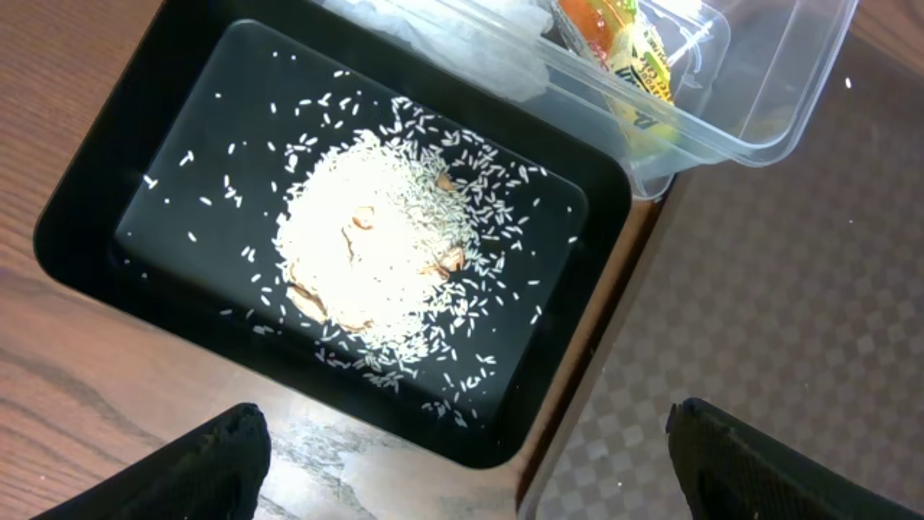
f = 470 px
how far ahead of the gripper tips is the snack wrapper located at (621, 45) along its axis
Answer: 25.0 centimetres along the approach axis.
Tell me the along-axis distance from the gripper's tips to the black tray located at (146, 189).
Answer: 19.0 centimetres.
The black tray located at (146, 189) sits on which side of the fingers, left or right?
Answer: Left, I think.
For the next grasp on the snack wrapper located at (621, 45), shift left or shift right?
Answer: Right!
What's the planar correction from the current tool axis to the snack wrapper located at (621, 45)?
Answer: Shift 9.8 centimetres to the right and 6.5 centimetres up.
